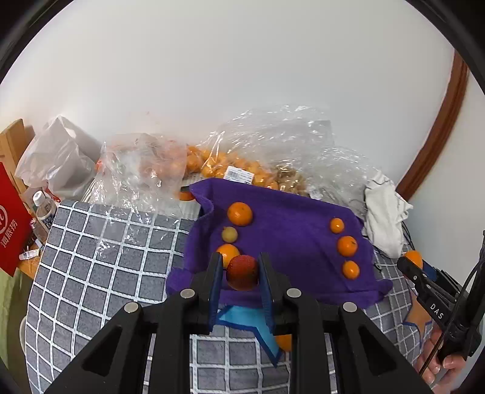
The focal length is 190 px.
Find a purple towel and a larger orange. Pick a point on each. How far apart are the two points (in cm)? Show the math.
Purple towel: pixel (290, 226), depth: about 34.6 cm
Larger orange: pixel (239, 214), depth: about 30.3 cm
Difference in the image plane: about 10.0 cm
Depth difference = 34.6 - 30.3 = 4.3 cm
Total distance = sqrt(difference in the image plane^2 + depth difference^2) = sqrt(10.0^2 + 4.3^2) = 10.9 cm
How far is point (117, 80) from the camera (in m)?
0.286
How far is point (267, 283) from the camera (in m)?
0.086
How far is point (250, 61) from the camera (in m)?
0.295
